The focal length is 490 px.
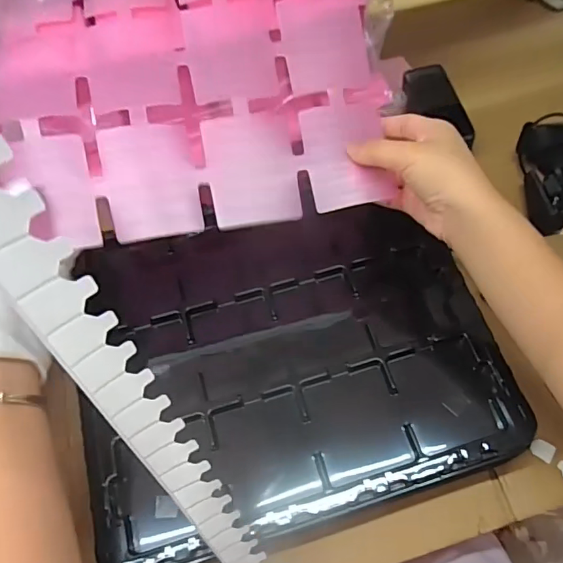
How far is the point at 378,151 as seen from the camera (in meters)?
0.40

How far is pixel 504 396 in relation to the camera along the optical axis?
398 mm

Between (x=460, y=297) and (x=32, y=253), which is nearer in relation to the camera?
(x=32, y=253)

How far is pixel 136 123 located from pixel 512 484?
0.46 metres

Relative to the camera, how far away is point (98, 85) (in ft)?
1.45

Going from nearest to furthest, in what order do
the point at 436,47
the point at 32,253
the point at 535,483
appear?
the point at 32,253
the point at 535,483
the point at 436,47

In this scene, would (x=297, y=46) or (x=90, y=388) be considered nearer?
(x=90, y=388)

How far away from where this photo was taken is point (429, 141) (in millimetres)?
385

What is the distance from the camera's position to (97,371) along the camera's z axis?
237mm

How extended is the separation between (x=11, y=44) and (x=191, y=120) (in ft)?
0.56

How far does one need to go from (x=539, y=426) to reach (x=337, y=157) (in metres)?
0.33

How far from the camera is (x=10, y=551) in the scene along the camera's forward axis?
0.969 feet

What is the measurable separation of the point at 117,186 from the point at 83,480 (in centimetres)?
24.4

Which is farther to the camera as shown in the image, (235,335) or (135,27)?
(235,335)

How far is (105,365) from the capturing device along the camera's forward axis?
0.782 ft

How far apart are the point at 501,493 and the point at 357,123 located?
1.195ft

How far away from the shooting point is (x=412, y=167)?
0.38m

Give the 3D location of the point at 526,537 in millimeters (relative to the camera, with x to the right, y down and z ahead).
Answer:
(464, 482, 815)

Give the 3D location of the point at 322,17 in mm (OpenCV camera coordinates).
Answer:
(39, -228, 467)

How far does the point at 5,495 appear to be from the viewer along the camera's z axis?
308 millimetres

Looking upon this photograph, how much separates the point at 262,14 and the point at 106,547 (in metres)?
0.47

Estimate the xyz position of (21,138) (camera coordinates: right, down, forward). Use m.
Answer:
(-0.198, -0.106, 0.422)

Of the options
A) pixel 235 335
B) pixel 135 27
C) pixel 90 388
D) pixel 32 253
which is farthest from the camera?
pixel 235 335
